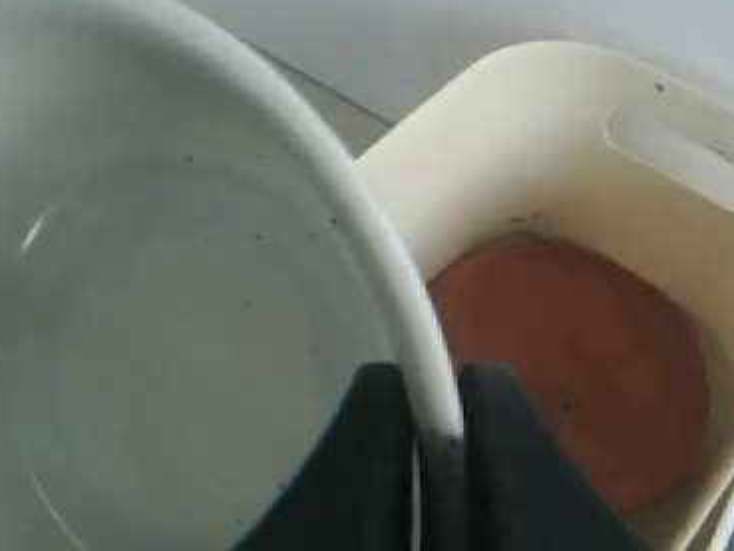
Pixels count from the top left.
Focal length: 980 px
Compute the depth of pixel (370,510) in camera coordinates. 0.085 m
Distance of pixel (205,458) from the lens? 0.163 m
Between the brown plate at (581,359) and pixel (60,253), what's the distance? 0.365 m
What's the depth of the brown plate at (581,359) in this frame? 0.493 m
